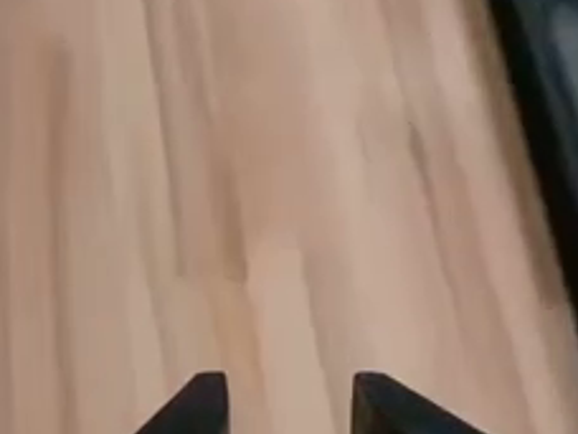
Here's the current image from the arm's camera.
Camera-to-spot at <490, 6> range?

43.0 cm

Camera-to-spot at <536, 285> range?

36.9 cm

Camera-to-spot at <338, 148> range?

34.0 cm

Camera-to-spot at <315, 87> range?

34.7 cm

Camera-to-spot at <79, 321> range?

25.2 cm

